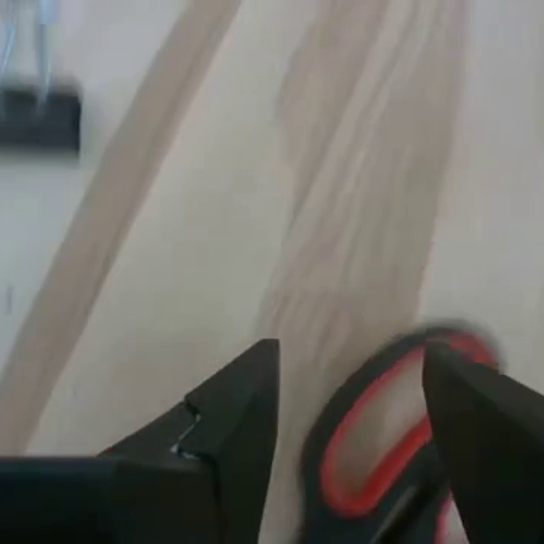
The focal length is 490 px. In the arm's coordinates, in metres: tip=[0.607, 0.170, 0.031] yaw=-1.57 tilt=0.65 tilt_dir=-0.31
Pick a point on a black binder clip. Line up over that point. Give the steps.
Black binder clip: pixel (8, 109)
Spot straight below the gripper: (314, 367)
Offset right in the picture ≈ -0.088 m
Offset up in the picture ≈ 0.066 m
Picture right, in the arm's axes = (cos(yaw), sin(yaw)) = (cos(-1.57), sin(-1.57)) = (0.001, -1.000)
Picture up, in the arm's axes = (-sin(yaw), cos(yaw)) = (1.000, 0.001)
Move = offset right × picture right + offset up × picture up = -0.088 × (0.001, -1.000) + 0.066 × (1.000, 0.001) = (0.066, 0.088) m
Goal = tip + move = (0.607, 0.170) + (0.066, 0.088) = (0.673, 0.258) m
Length of the move = √(0.066² + 0.088²) = 0.110 m
Already lined up (within 0.02 m)? 0.110 ≥ 0.02, so no
